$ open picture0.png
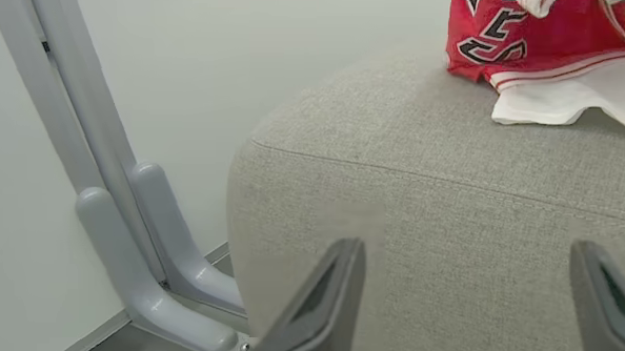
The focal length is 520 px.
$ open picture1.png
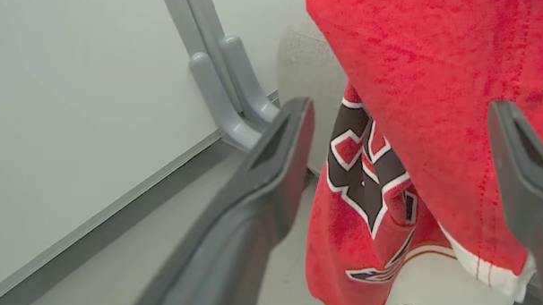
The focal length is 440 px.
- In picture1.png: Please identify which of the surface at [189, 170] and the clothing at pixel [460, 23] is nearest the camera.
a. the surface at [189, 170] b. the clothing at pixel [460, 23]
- b
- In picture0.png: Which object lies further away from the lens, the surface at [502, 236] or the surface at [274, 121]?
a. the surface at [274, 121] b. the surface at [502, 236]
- a
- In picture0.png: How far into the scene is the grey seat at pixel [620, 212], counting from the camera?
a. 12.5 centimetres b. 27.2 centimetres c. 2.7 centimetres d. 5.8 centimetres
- b
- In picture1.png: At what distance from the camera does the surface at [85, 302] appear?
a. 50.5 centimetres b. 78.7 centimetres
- b
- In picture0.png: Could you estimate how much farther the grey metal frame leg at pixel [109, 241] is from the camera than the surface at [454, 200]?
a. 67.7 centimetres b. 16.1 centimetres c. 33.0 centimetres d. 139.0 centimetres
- c
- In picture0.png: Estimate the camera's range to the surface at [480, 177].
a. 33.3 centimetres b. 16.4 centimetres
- a
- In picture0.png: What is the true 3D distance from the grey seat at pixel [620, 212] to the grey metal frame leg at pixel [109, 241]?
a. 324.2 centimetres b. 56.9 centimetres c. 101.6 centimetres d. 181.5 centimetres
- b
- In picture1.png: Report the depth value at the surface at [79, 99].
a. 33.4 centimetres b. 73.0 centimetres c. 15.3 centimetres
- b
